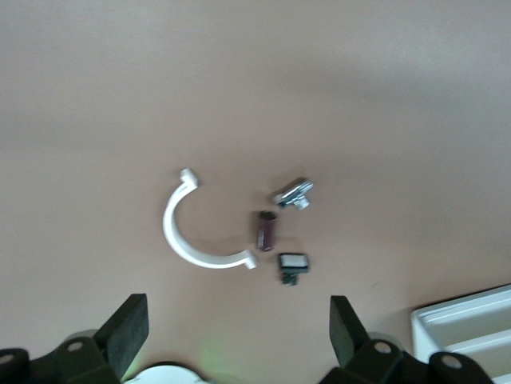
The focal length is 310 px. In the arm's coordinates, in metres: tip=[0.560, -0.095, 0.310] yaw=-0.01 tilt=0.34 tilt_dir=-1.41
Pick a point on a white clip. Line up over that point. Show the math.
White clip: pixel (183, 248)
Where the gripper would land: (237, 149)
Gap right in the image ~ -0.095 m
Gap up in the image ~ -0.161 m
Image right, in the arm's axes = (cos(yaw), sin(yaw)) = (cos(-0.01), sin(-0.01)) = (1.000, -0.010)
Image up, in the arm's axes = (-sin(yaw), cos(yaw)) = (0.010, 1.000)
Move = gap right * image right + gap up * image up = -0.095 * (1.000, -0.010) + (-0.161) * (0.010, 1.000) = (-0.097, -0.160) m
Goal = tip + move = (0.560, -0.095) + (-0.097, -0.160) = (0.463, -0.255) m
Length of the move = sqrt((-0.097)**2 + (-0.160)**2) = 0.187 m
Already lined up (within 0.02 m)? 0.187 >= 0.02, so no
